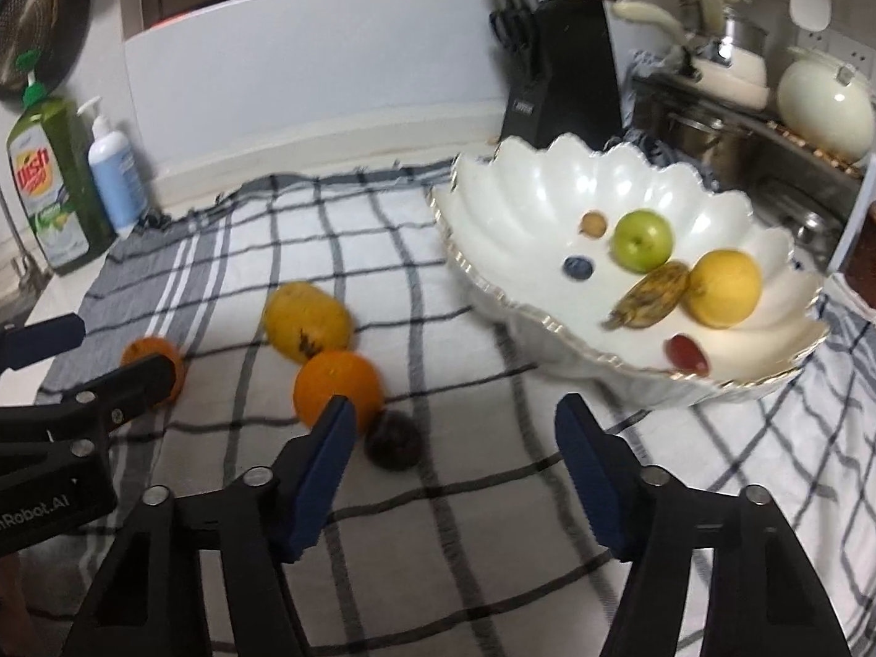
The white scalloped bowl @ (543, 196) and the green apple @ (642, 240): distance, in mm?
106 mm
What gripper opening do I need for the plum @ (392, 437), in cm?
2.7 cm
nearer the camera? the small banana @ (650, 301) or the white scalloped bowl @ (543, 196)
The small banana
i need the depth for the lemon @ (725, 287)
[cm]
19.9 cm
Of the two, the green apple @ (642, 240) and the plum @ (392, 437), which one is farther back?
The green apple
